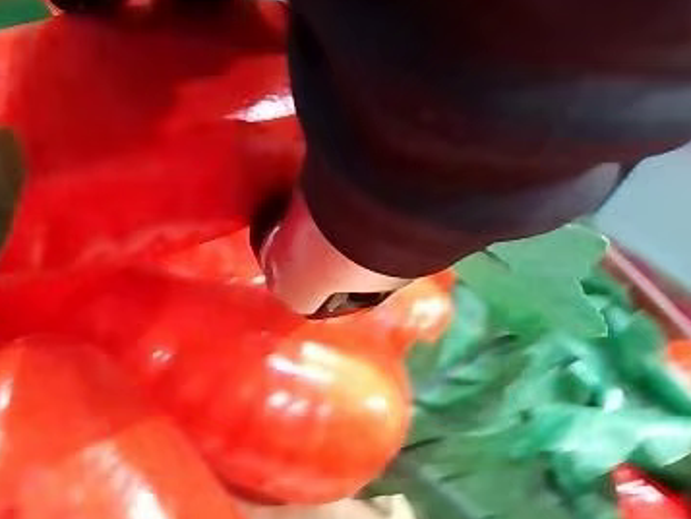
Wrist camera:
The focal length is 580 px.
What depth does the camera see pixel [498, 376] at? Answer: 16.3cm
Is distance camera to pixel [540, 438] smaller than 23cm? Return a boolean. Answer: true
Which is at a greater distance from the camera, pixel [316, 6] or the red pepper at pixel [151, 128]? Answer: the red pepper at pixel [151, 128]
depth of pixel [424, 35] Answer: 5.8cm
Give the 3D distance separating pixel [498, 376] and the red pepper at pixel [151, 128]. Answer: 11.1cm
